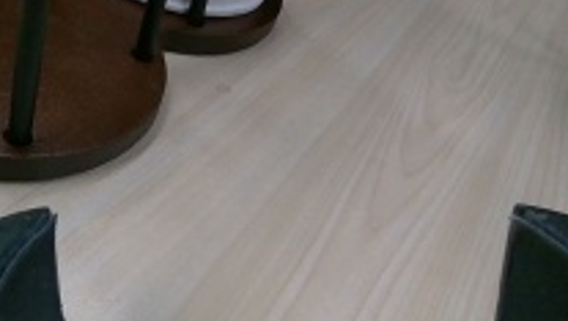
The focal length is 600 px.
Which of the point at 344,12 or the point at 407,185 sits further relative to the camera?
the point at 344,12

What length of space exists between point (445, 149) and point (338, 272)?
0.102 meters

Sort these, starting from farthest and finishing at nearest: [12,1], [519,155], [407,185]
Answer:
[519,155]
[407,185]
[12,1]

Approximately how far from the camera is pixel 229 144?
22.3 centimetres

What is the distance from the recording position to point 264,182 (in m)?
0.216

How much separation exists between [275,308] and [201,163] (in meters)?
0.060

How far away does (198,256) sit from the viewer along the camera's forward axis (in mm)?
181

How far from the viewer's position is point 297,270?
193mm

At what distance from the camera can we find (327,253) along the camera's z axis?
0.666 feet

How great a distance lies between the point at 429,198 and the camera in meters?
0.246

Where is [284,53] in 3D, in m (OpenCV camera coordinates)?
(-0.001, -0.049, 0.280)

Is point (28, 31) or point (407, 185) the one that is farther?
point (407, 185)

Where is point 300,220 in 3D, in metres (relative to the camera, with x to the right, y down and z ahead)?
(0.005, 0.021, 0.209)

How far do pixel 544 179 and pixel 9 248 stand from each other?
26.5cm

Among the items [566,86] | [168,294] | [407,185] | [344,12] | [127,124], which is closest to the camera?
[168,294]

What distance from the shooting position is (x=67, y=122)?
183 mm

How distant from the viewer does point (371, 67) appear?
303 millimetres

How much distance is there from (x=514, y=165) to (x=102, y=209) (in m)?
0.197

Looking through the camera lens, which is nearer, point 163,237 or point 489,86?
point 163,237

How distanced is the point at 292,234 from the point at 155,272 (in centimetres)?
5.3

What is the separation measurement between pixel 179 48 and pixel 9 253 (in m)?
0.180

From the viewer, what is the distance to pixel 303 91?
26.5cm

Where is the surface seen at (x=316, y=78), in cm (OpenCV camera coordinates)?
(1.4, -3.7, 27.6)
